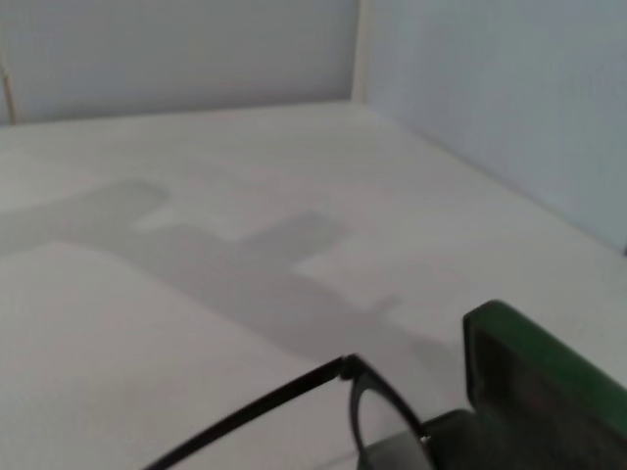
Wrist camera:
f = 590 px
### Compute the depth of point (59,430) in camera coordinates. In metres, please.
About 0.269 metres.

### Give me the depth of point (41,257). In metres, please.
About 0.392 metres.

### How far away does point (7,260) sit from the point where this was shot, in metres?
About 0.387 metres.

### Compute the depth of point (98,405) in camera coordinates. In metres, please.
About 0.281 metres.

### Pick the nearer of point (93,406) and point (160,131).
Point (93,406).

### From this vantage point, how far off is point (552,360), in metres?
About 0.210 metres.

